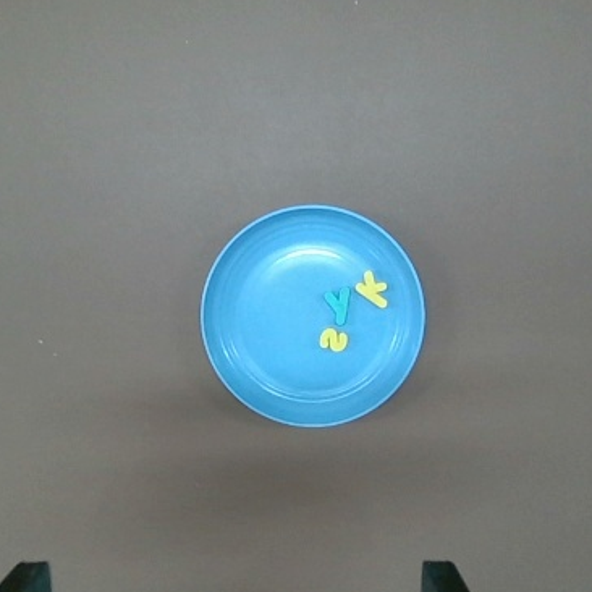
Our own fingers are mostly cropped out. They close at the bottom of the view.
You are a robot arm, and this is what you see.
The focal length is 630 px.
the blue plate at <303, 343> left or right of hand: Right.
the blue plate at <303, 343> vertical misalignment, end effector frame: 2.2 cm up.
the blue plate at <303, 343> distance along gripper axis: 41.3 cm.
